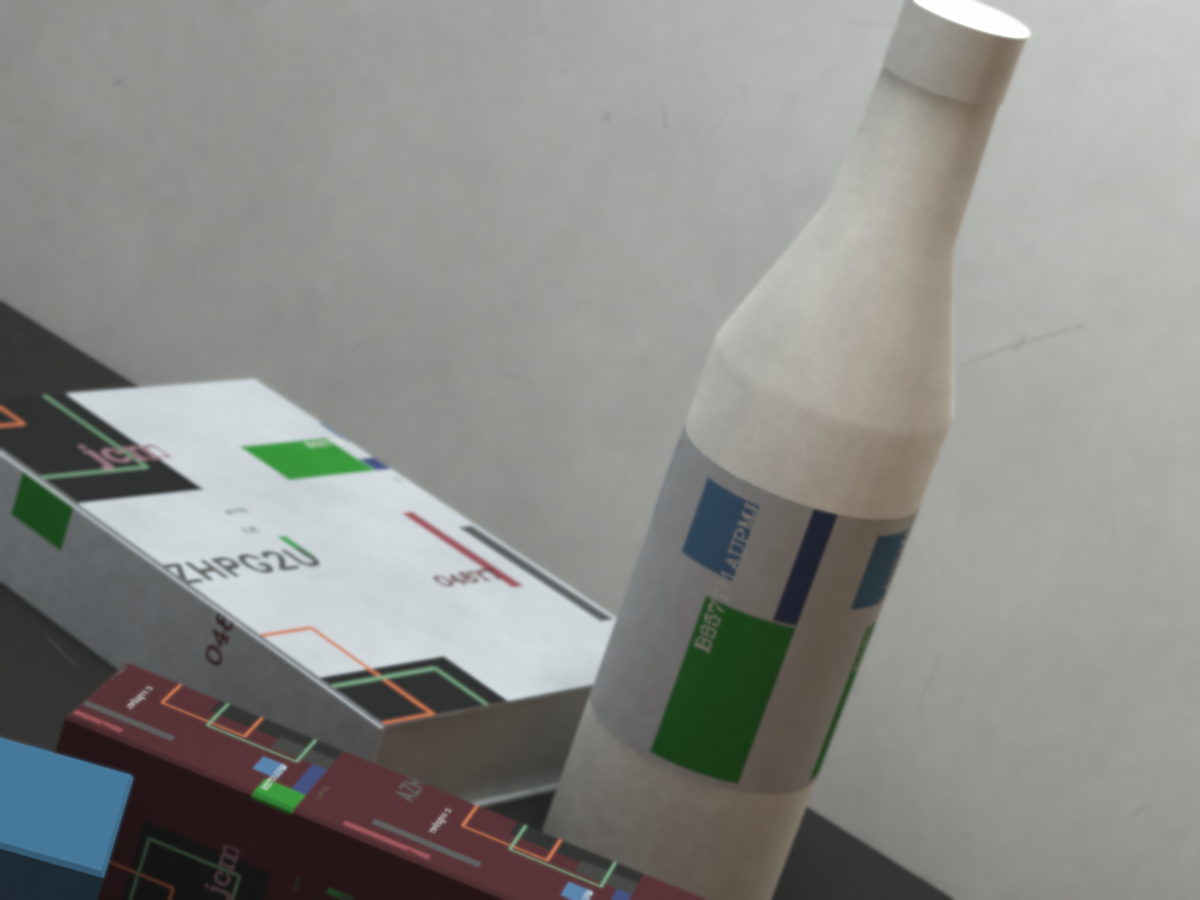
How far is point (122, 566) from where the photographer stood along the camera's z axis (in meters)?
0.89

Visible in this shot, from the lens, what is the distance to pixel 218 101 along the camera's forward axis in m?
1.31

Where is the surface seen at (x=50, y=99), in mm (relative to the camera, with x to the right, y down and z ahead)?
(-214, -136, 1365)

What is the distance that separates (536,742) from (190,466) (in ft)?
0.42

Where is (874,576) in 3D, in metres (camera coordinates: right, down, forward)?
(0.065, 0.030, 0.833)

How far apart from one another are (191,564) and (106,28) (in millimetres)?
504

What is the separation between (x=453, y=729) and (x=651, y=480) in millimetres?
362

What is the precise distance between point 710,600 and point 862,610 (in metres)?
0.04

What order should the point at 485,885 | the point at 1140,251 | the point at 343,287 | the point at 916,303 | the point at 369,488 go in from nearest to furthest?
the point at 485,885 < the point at 916,303 < the point at 369,488 < the point at 1140,251 < the point at 343,287

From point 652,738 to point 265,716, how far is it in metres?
0.10

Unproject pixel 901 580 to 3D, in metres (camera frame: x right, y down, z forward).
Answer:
(0.100, 0.043, 1.159)

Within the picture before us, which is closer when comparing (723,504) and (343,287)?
(723,504)

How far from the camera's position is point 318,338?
1.30 metres

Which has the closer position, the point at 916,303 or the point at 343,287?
the point at 916,303

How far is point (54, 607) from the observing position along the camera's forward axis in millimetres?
904

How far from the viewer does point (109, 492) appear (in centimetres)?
91.0

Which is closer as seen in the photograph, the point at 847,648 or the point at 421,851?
the point at 421,851

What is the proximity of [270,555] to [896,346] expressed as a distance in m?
0.19

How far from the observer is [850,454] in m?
0.81

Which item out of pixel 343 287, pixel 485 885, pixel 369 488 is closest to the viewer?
pixel 485 885

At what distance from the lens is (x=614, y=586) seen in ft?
4.03

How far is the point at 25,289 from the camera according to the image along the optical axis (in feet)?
4.54

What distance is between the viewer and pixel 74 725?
0.75m
